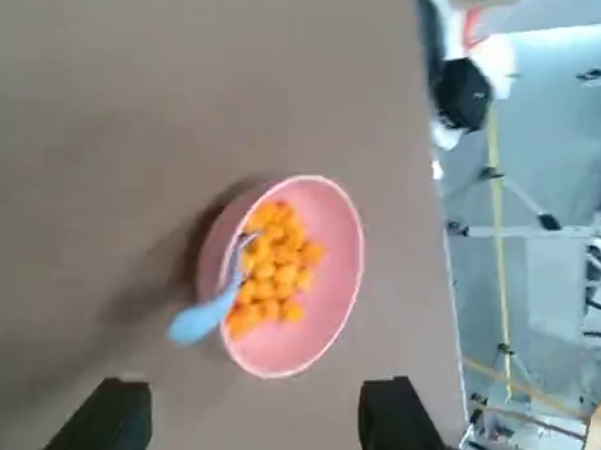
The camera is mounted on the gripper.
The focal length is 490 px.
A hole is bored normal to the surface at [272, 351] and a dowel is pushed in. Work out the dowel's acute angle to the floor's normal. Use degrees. 70
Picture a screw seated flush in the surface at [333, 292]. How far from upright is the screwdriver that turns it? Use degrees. 77
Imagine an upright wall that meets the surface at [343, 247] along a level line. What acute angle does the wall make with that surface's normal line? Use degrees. 78
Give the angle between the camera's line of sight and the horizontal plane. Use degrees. 40
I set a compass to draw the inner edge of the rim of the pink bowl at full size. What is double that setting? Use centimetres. 12.7
